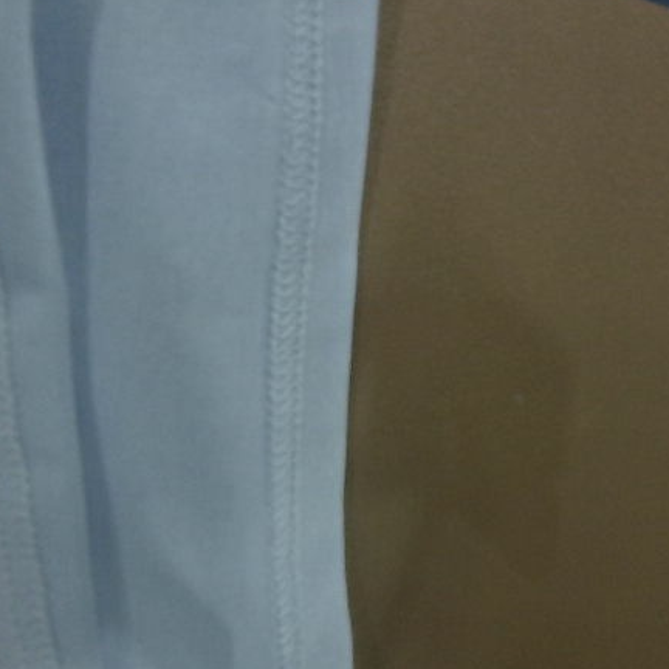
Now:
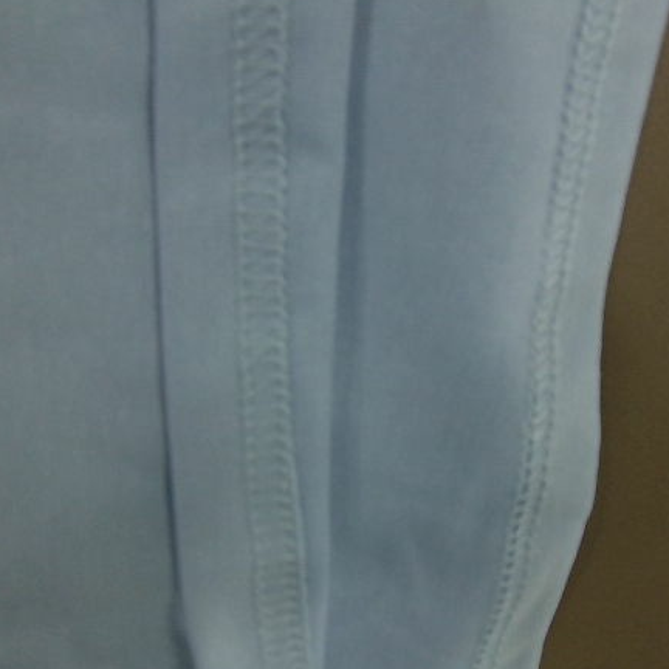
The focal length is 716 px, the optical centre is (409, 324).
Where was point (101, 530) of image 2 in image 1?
out of view
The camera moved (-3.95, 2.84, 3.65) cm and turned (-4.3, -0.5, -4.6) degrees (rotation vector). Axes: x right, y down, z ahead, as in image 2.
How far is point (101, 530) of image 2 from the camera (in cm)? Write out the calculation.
Same point in image 1: out of view, so can't triangulate
Estimated depth ~ 12.0 cm
